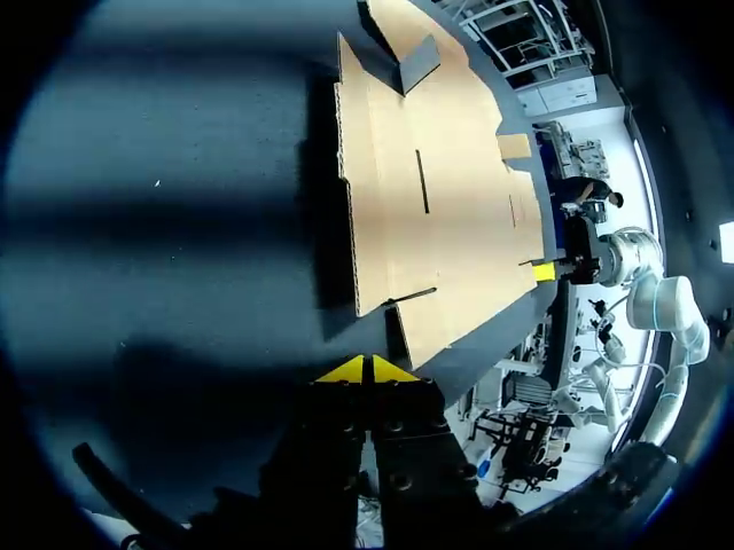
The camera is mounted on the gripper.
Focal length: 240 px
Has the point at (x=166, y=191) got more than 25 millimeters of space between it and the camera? yes
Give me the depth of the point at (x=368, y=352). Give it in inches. about 4.4 inches
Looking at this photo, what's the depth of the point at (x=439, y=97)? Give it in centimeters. about 17.1 centimeters
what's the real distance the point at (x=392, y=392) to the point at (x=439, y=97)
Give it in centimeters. about 22.5 centimeters
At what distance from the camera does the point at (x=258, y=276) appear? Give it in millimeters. about 83 millimeters
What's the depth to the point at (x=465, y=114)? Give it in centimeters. about 20.0 centimeters
